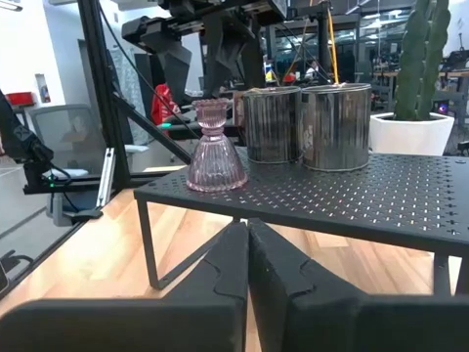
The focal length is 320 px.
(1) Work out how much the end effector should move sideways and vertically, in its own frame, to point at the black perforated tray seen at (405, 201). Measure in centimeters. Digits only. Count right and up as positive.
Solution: +14.6, -5.5
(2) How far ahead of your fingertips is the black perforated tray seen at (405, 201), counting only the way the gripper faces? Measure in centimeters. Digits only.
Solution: 14.3
